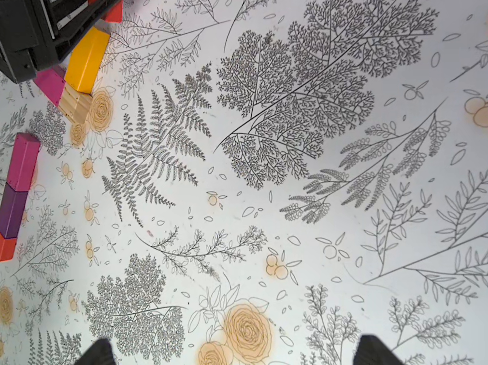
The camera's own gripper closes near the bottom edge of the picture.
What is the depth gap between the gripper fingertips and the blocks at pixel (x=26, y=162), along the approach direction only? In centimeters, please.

approx. 28.1 cm

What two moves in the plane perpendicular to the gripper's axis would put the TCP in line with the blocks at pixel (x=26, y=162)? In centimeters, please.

24.5 cm left, then 7.5 cm down

